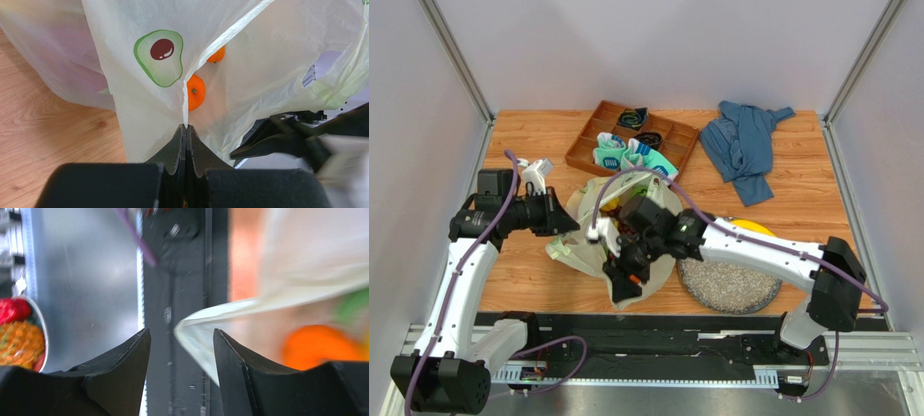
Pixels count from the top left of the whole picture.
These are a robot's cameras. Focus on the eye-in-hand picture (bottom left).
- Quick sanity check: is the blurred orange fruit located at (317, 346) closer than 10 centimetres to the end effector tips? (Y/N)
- N
